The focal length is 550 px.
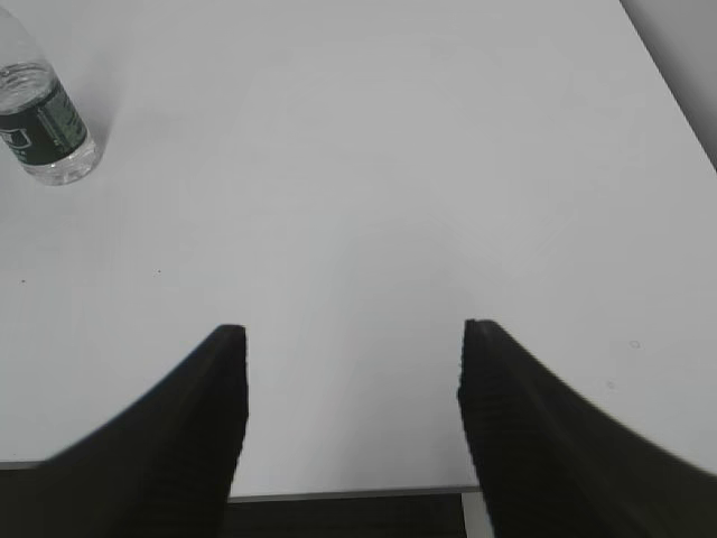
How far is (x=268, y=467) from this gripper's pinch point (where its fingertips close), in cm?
23.4

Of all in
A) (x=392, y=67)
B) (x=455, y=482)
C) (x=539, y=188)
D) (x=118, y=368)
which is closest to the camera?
(x=455, y=482)

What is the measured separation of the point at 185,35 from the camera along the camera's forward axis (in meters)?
0.560

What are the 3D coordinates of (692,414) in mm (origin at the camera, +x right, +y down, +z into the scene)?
(209, 104, 349)

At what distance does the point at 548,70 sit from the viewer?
0.544m

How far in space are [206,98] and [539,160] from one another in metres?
0.303

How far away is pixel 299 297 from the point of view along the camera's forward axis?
390mm

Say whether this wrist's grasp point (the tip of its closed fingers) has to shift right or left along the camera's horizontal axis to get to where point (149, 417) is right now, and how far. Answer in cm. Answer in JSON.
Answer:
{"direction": "left", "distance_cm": 3.0}

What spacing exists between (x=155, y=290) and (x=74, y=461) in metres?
0.337

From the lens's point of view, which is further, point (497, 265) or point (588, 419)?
point (497, 265)

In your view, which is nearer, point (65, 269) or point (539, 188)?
point (65, 269)

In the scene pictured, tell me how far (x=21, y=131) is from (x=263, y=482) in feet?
0.905

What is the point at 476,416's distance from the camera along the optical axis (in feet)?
0.356

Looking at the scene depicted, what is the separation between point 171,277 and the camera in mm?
397

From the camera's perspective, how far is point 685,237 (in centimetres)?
42.9

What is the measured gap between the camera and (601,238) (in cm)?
42.7

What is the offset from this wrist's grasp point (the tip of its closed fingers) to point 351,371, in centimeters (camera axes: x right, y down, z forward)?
(-0.5, 5.5, 23.8)

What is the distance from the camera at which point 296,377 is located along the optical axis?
0.356 m

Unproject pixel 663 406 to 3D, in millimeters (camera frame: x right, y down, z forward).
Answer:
(192, 100, 351)

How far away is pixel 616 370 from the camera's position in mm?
365

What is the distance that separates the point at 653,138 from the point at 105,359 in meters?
0.476

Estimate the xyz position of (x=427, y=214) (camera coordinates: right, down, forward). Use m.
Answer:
(0.053, -0.027, 0.436)

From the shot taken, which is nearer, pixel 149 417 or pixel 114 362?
pixel 149 417

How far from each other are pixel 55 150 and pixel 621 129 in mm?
463

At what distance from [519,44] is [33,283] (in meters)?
0.490

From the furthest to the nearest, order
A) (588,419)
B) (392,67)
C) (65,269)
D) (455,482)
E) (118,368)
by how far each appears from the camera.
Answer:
1. (392,67)
2. (65,269)
3. (118,368)
4. (455,482)
5. (588,419)

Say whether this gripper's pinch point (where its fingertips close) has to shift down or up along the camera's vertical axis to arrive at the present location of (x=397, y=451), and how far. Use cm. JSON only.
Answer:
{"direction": "down", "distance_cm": 9.6}
